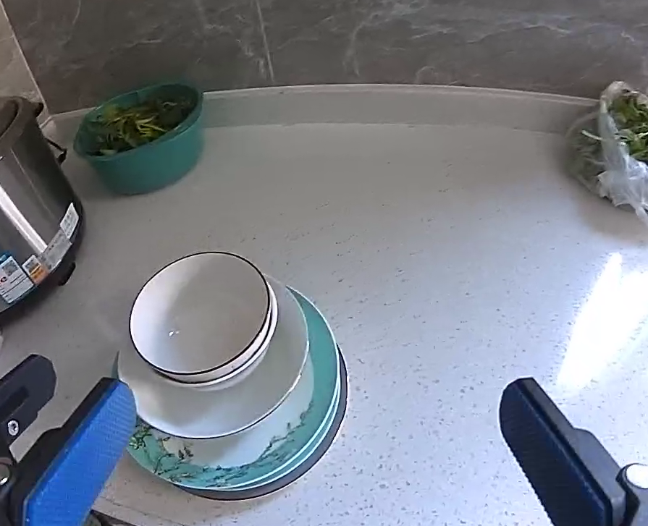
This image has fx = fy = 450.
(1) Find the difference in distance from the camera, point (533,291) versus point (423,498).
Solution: 116 millimetres.
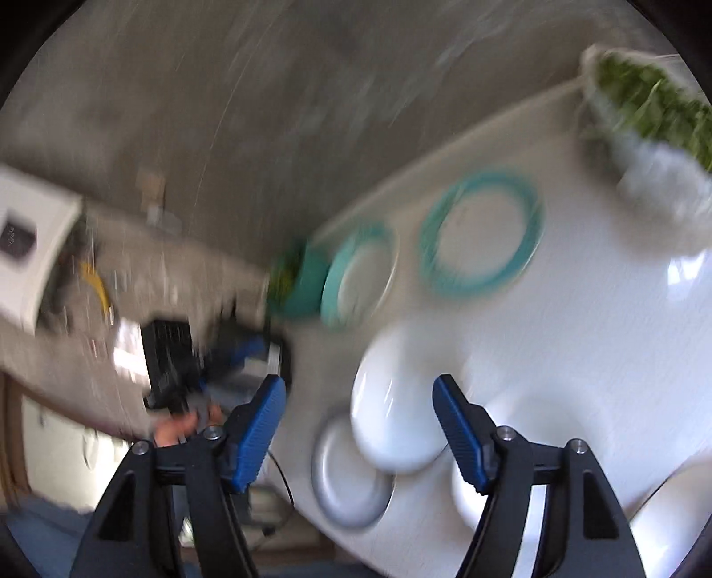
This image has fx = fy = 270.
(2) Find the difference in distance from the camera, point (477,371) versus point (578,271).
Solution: 61 millimetres.
